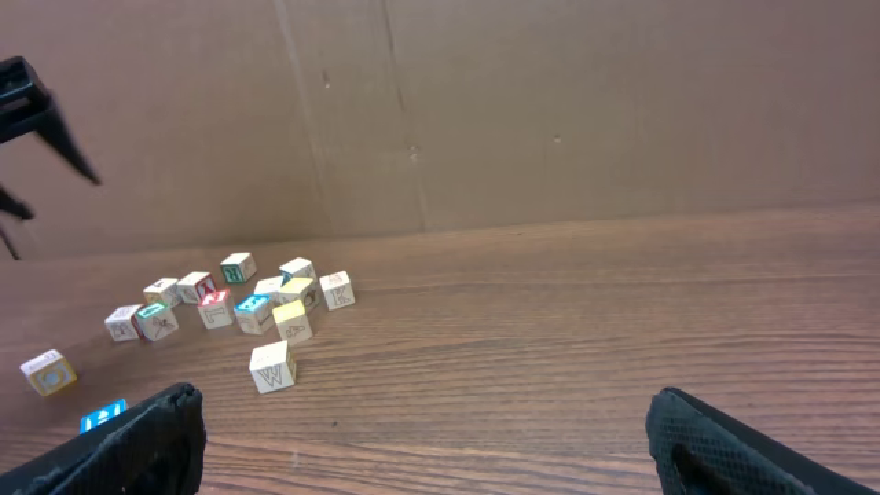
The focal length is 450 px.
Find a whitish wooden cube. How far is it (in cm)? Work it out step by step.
Location: (272, 366)
Edge pixels: (267, 345), (278, 387)
Span in pixels = sqrt((278 - 267)^2 + (387 - 345)^2) = 43 px
True span ≈ 3.9 cm
Depth = focal length * true span / span in pixels = 450 * 3.9 / 43 = 40.8 cm
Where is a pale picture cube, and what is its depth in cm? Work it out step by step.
Location: (47, 370)
Edge pixels: (39, 356), (58, 389)
Span in pixels = sqrt((58 - 39)^2 + (389 - 356)^2) = 38 px
True span ≈ 3.8 cm
Depth = focal length * true span / span in pixels = 450 * 3.8 / 38 = 45.0 cm
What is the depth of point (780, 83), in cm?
49.7
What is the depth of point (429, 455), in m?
0.30
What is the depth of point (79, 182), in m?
0.76
